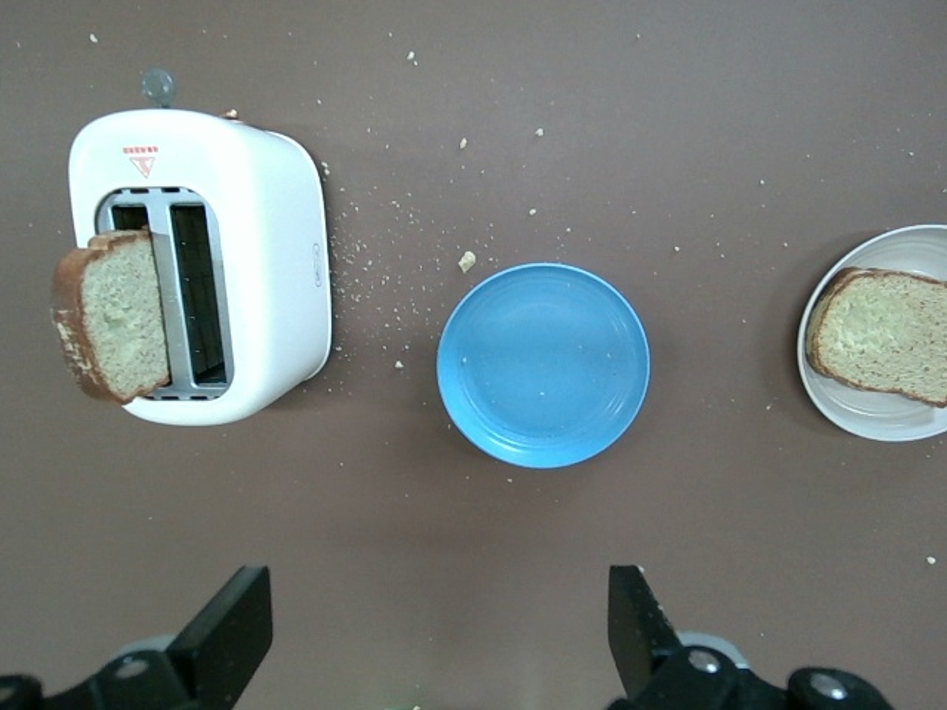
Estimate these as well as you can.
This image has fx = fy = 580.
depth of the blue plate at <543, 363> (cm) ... 55.4
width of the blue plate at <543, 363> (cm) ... 19.8
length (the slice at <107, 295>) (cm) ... 10.4
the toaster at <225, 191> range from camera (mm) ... 381
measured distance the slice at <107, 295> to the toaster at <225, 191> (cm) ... 9.9
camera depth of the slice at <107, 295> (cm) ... 35.3
